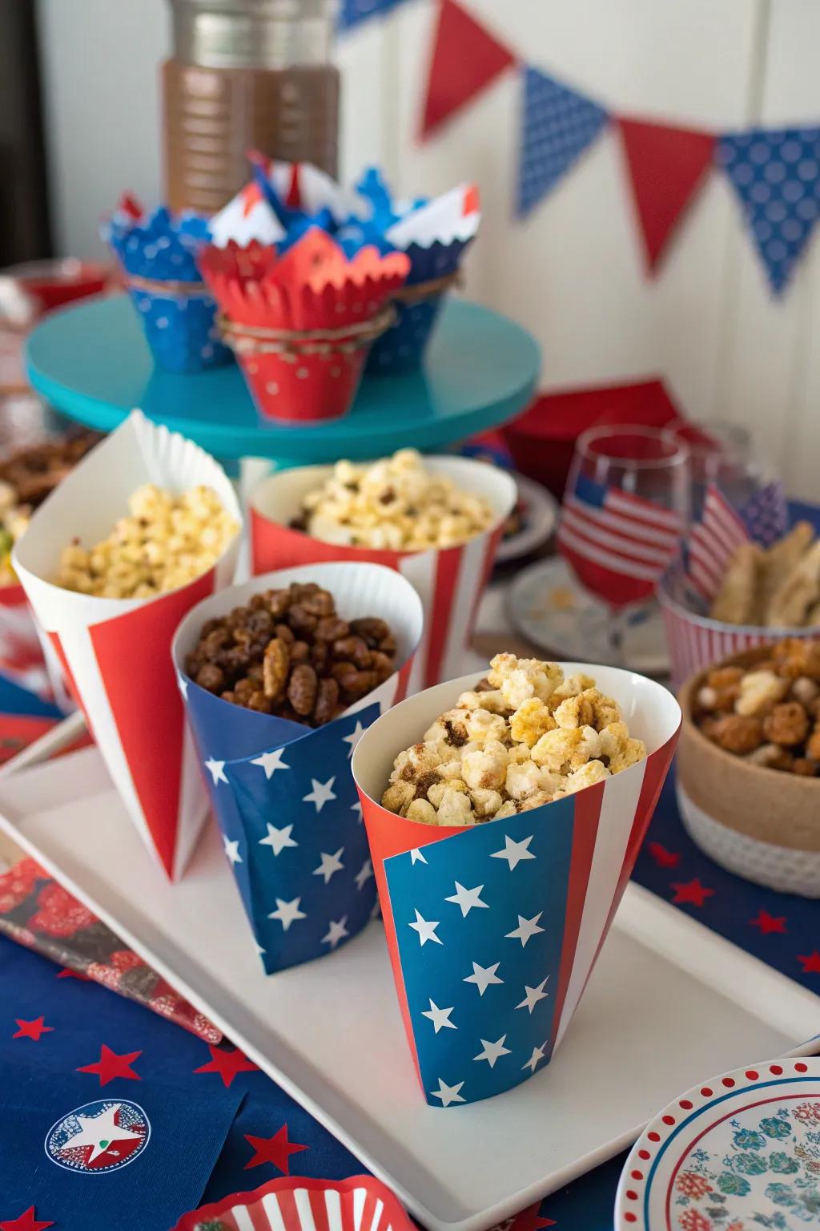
Depth-wise, which is further back, the turquoise cake stand or the blue star-patterned popcorn cone seen at (x=299, y=776)? Answer: The turquoise cake stand
distance camera the red striped paper bowl seen at (x=423, y=570) Answer: 81.8 cm
Between the red and white striped snack cone seen at (x=130, y=629) and the red striped paper bowl seen at (x=423, y=570), how far is it? Answer: 13.3 cm
